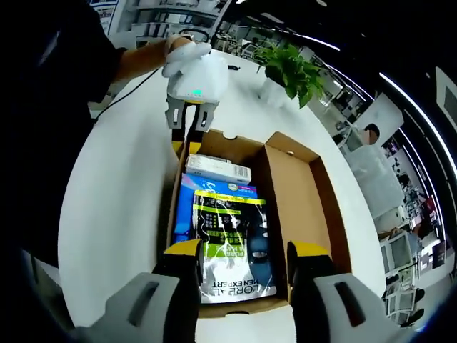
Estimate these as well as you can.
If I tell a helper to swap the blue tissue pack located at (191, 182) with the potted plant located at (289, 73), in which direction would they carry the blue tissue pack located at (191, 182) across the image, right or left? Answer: Right
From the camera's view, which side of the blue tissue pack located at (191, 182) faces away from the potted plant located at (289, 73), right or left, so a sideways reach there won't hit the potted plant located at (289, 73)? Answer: Left
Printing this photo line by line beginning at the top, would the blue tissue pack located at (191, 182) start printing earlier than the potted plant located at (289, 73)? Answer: No
